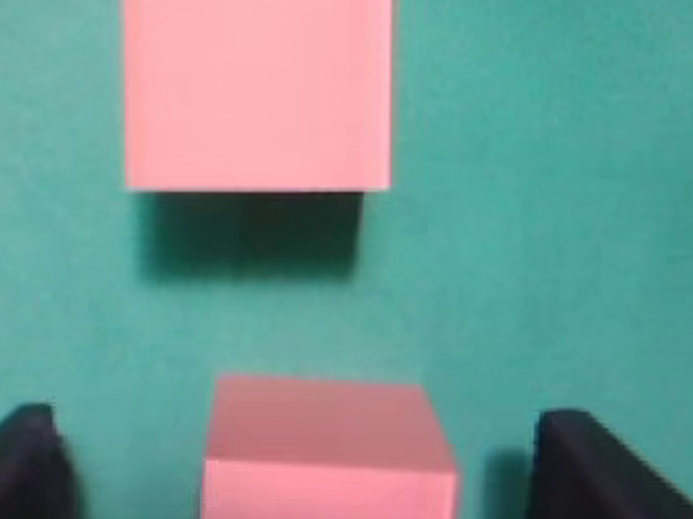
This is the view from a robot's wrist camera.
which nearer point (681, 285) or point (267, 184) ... point (267, 184)
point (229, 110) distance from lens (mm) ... 111
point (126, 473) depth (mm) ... 148
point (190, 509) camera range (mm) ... 149
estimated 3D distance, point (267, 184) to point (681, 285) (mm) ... 70
